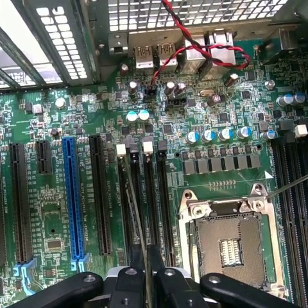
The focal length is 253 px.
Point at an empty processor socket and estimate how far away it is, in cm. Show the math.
Position in the image: (231, 240)
Endpoints: (199, 253), (260, 249)
Apparent size = √((260 - 199)² + (253 - 249)²) = 61 px
Physical size ≈ 4.8 cm
Depth = focal length · physical size / apparent size = 253 · 4.8 / 61 = 19.9 cm
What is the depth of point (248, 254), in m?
0.194
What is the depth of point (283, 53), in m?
0.191
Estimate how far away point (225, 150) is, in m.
0.200
